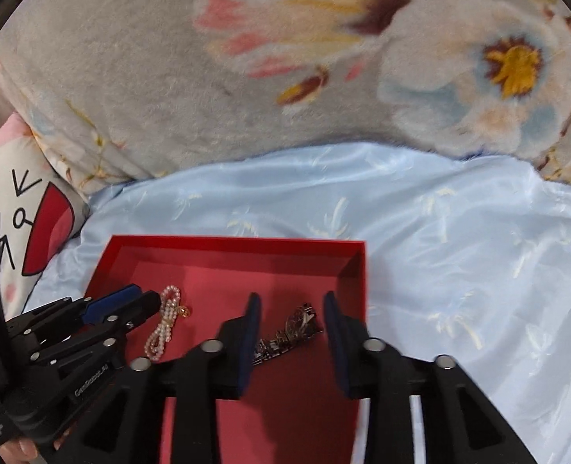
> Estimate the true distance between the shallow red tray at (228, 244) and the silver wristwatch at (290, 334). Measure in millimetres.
~80 millimeters
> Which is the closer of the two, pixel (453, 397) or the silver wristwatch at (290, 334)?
pixel (453, 397)
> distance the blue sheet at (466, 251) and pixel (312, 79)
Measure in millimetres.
~190 millimeters
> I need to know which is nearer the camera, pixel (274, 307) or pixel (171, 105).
pixel (274, 307)
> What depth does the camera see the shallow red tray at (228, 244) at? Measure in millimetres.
~178 millimeters
